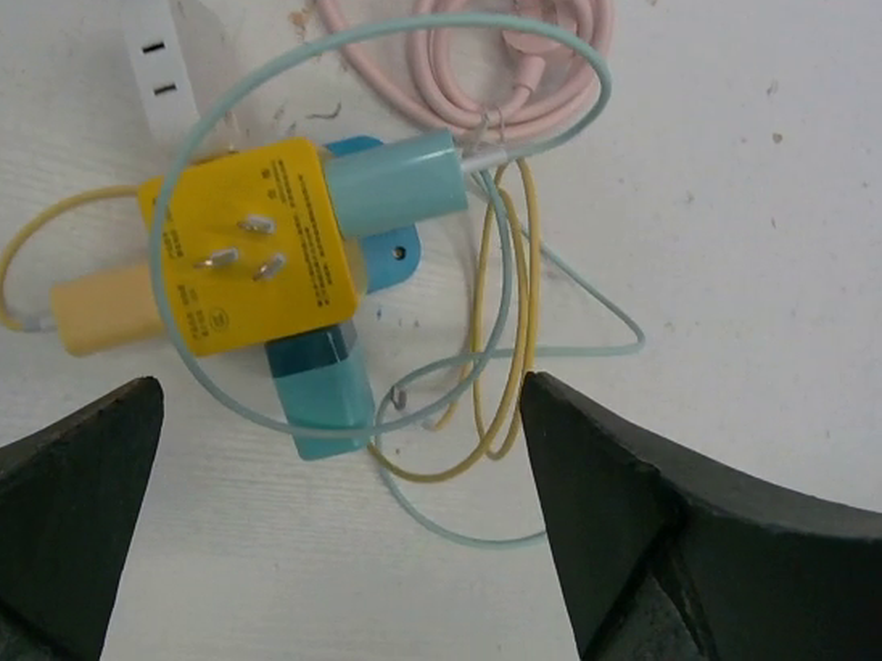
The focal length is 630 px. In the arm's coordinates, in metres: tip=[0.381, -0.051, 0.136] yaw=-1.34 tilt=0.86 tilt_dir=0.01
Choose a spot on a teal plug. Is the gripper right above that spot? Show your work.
Teal plug: pixel (399, 179)
Where the gripper would land: (305, 352)
Gap right in the image: about 0.027 m
Gap up in the image: about 0.055 m
Image right, in the arm's axes = (cos(yaw), sin(yaw)) = (cos(-1.34), sin(-1.34)) = (0.229, -0.973)
Image up, in the arm's axes = (-sin(yaw), cos(yaw)) = (0.973, 0.229)
Move = gap right * image right + gap up * image up = 0.027 * (0.229, -0.973) + 0.055 * (0.973, 0.229) = (0.060, -0.014) m
Goal = tip + move = (0.381, -0.051) + (0.060, -0.014) = (0.441, -0.065) m
Distance to move = sqrt(0.060^2 + (-0.014)^2) = 0.062 m
Lined up (within 0.02 m)? 0.062 >= 0.02, so no
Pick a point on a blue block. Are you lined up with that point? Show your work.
Blue block: pixel (322, 393)
Where the gripper would land: (305, 352)
Gap right in the image: about 0.006 m
Gap up in the image: about -0.015 m
Image right, in the arm's axes = (cos(yaw), sin(yaw)) = (cos(-1.34), sin(-1.34)) = (0.229, -0.973)
Image up, in the arm's axes = (-sin(yaw), cos(yaw)) = (0.973, 0.229)
Move = gap right * image right + gap up * image up = 0.006 * (0.229, -0.973) + (-0.015) * (0.973, 0.229) = (-0.013, -0.009) m
Goal = tip + move = (0.381, -0.051) + (-0.013, -0.009) = (0.368, -0.060) m
Distance to move = sqrt((-0.013)^2 + (-0.009)^2) = 0.016 m
Lined up (within 0.02 m)? 0.016 < 0.02, so yes
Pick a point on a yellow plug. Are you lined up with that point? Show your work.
Yellow plug: pixel (102, 311)
Where the gripper would land: (305, 352)
Gap right in the image: about -0.066 m
Gap up in the image: about 0.012 m
Image right, in the arm's axes = (cos(yaw), sin(yaw)) = (cos(-1.34), sin(-1.34)) = (0.229, -0.973)
Image up, in the arm's axes = (-sin(yaw), cos(yaw)) = (0.973, 0.229)
Move = gap right * image right + gap up * image up = -0.066 * (0.229, -0.973) + 0.012 * (0.973, 0.229) = (-0.003, 0.067) m
Goal = tip + move = (0.381, -0.051) + (-0.003, 0.067) = (0.378, 0.016) m
Distance to move = sqrt((-0.003)^2 + 0.067^2) = 0.067 m
Lined up (within 0.02 m)? 0.067 >= 0.02, so no
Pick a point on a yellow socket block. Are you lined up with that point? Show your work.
Yellow socket block: pixel (247, 256)
Where the gripper would land: (305, 352)
Gap right in the image: about -0.018 m
Gap up in the image: about 0.031 m
Image right, in the arm's axes = (cos(yaw), sin(yaw)) = (cos(-1.34), sin(-1.34)) = (0.229, -0.973)
Image up, in the arm's axes = (-sin(yaw), cos(yaw)) = (0.973, 0.229)
Move = gap right * image right + gap up * image up = -0.018 * (0.229, -0.973) + 0.031 * (0.973, 0.229) = (0.026, 0.025) m
Goal = tip + move = (0.381, -0.051) + (0.026, 0.025) = (0.407, -0.026) m
Distance to move = sqrt(0.026^2 + 0.025^2) = 0.036 m
Lined up (within 0.02 m)? 0.036 >= 0.02, so no
